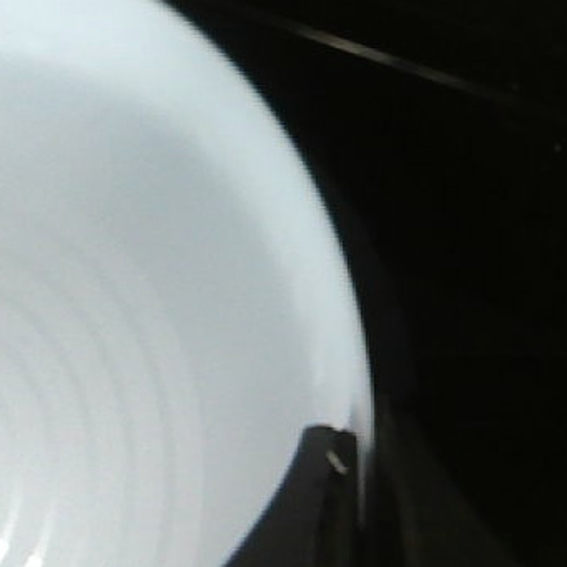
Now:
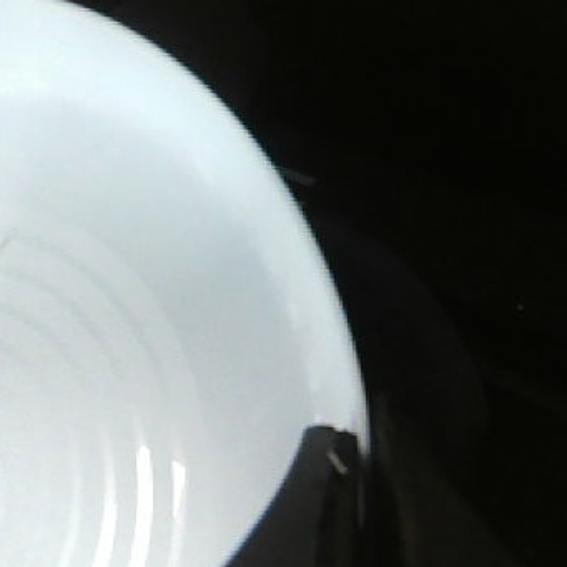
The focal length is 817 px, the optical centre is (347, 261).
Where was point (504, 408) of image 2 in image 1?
out of view
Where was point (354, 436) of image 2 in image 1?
on the gripper
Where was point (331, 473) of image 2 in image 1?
on the gripper
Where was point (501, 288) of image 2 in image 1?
out of view
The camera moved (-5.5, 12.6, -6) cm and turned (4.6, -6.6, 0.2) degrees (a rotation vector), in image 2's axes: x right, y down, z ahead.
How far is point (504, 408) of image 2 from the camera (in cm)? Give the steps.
In image 1: out of view, so can't triangulate
Depth by eye ≈ 17.4 cm
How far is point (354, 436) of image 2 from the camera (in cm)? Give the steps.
In image 1: it moves with the camera, so can't triangulate
Depth by eye ≈ 10.6 cm
